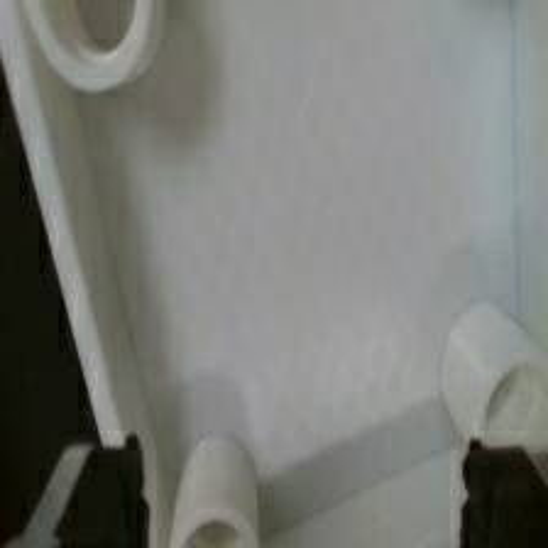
range offset point x=363, y=351 behind point x=111, y=192: 2.3 cm
point x=233, y=96 camera distance: 13.6 cm
camera-to-point x=368, y=116 distance: 14.3 cm
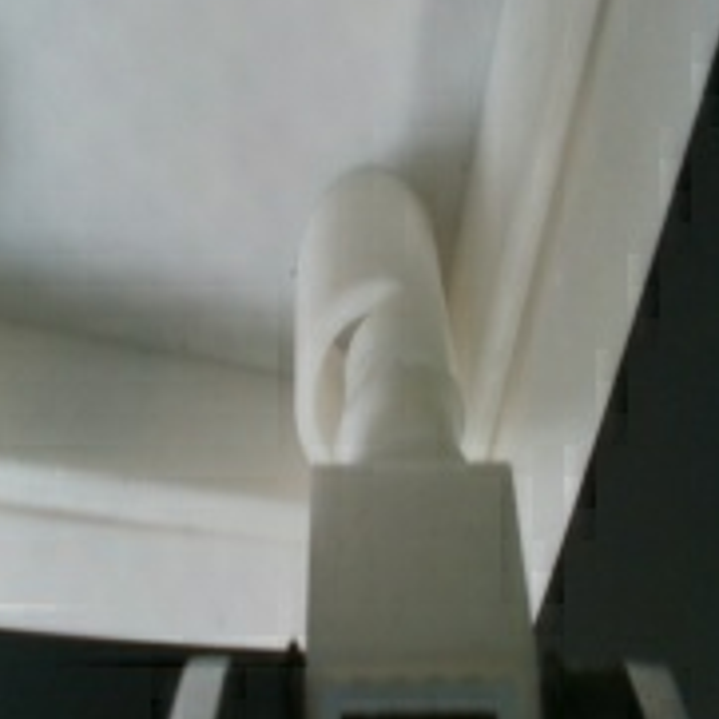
range offset point x=49, y=717 behind point x=260, y=315: 4.2 cm
point x=653, y=101 camera distance: 11.0 cm
camera-to-point x=93, y=89 distance: 13.0 cm
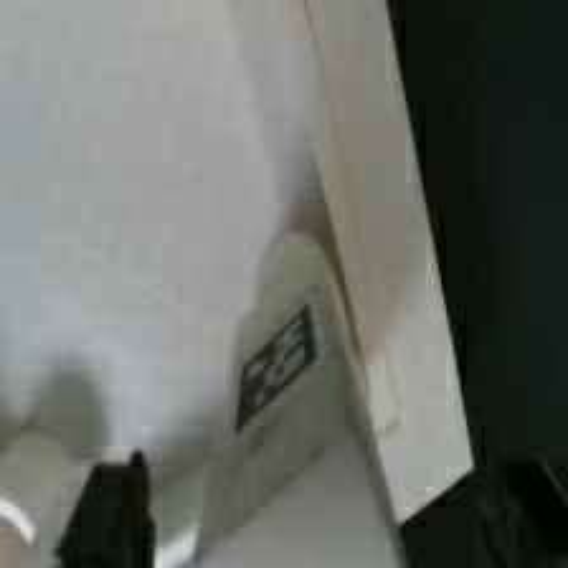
point x=465, y=399 camera distance: 16.3 cm
camera-to-point x=422, y=399 distance: 13.3 cm
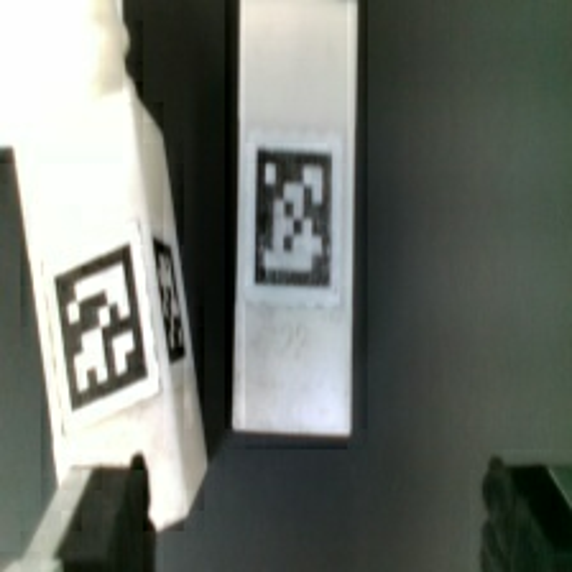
point x=231, y=527 camera distance: 13.3 cm
camera-to-point x=463, y=44 distance: 13.7 cm
